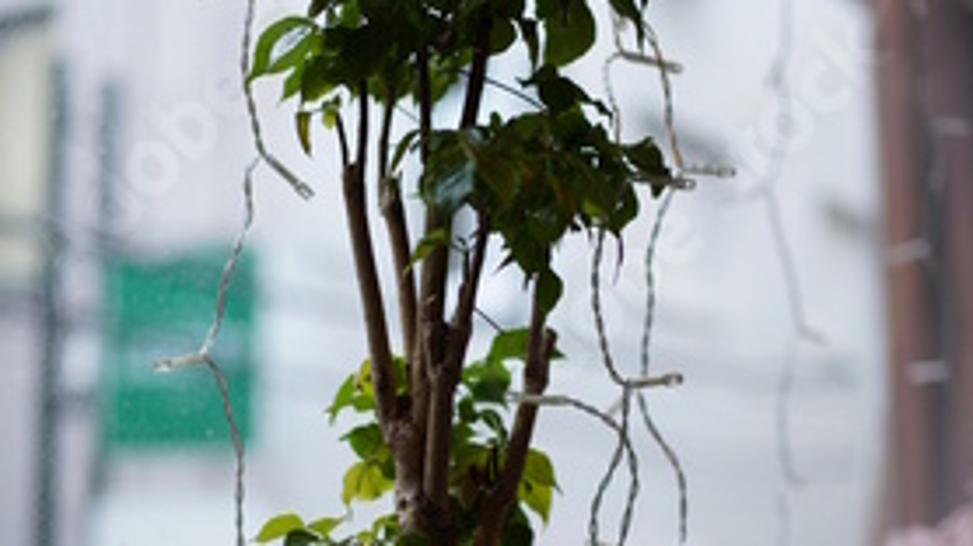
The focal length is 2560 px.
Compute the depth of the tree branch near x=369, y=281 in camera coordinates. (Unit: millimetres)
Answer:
821
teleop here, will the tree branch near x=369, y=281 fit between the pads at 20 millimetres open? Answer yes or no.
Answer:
Yes
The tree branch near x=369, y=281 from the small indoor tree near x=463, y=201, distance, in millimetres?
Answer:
71
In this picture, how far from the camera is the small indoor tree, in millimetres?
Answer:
760
